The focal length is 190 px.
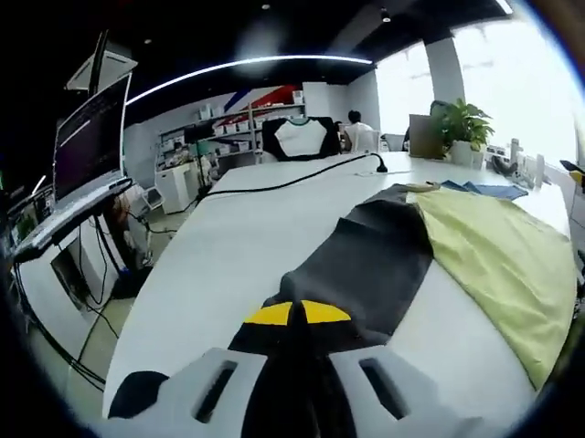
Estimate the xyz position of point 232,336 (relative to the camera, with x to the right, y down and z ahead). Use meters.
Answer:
(-0.049, 0.089, 0.116)

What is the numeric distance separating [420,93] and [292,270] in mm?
3769

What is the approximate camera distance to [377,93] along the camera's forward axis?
11.629 ft

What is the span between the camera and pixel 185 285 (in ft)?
0.555

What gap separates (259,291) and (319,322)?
0.093 m

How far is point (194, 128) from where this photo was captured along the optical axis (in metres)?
3.027

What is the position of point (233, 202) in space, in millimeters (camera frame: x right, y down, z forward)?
(-149, -33, 416)

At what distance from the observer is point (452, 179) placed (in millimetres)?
447

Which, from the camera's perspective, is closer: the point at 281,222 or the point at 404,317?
the point at 404,317

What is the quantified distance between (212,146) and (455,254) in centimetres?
549.8

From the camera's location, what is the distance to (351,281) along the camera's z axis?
0.511 feet

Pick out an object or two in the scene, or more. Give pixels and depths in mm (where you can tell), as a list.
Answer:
- black sleeve (366, 260): 177 mm
- white table (219, 255): 218 mm
- black cable (284, 184)
- potted plant (462, 123)
- blue sleeve (498, 190)
- small mic stand (381, 166): 544 mm

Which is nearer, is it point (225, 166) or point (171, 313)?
point (171, 313)

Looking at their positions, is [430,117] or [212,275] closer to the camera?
[212,275]

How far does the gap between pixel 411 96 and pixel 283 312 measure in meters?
3.980

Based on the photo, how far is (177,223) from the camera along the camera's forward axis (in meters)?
2.461

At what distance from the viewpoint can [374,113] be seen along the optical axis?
3.915 meters

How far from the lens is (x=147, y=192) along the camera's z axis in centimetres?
158.3
